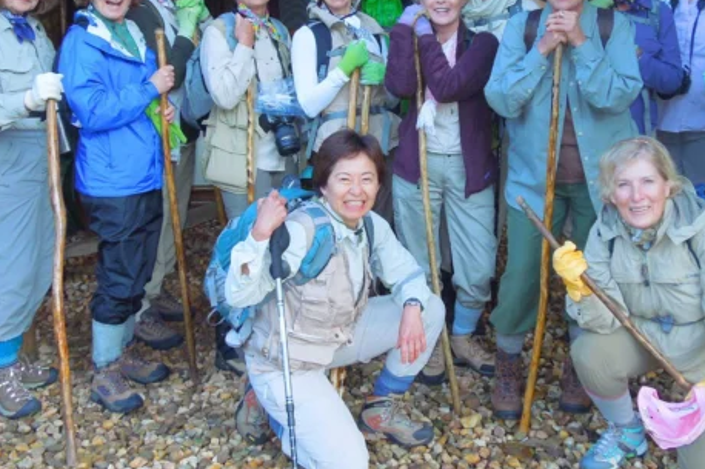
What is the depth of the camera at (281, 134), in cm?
435.2
